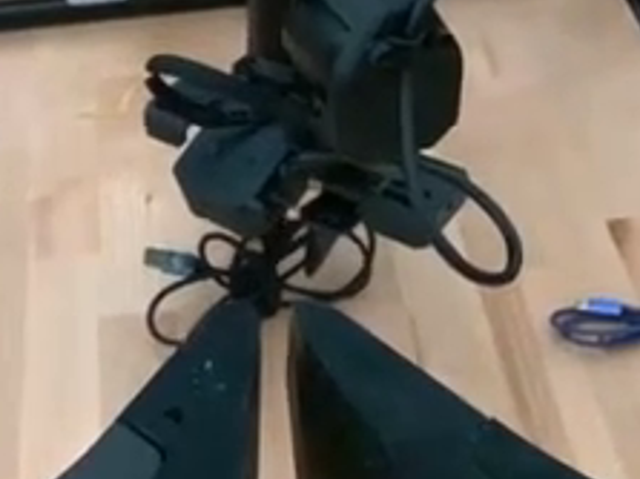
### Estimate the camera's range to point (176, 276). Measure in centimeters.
Roughly 59.5 centimeters from the viewpoint.

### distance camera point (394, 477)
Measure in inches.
Around 2.8 inches.

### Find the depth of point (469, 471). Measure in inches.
2.7 inches from the camera.

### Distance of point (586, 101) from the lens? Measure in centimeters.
70.2 centimeters, roughly.

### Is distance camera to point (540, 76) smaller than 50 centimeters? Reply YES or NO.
NO

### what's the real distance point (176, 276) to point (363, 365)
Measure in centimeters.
Around 51.7 centimeters, point to point.

